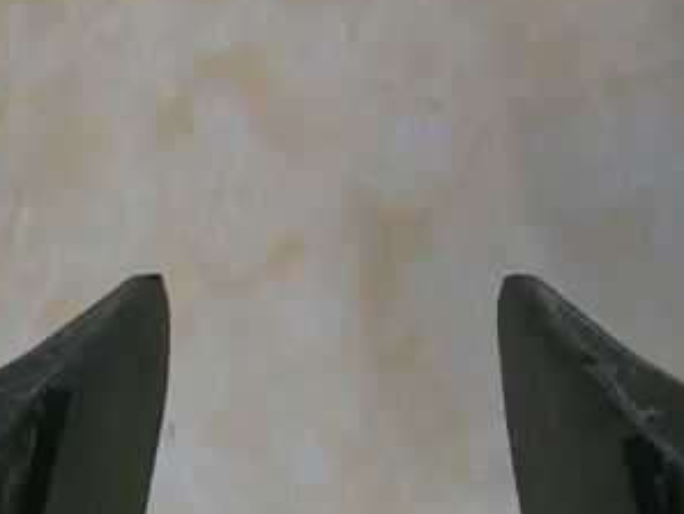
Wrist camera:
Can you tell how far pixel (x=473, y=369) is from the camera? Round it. Approx. 22 cm.
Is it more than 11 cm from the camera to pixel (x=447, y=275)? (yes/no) Yes.
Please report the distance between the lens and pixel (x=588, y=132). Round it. Approx. 20 cm.
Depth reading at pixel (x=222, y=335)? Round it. Approx. 28 cm.
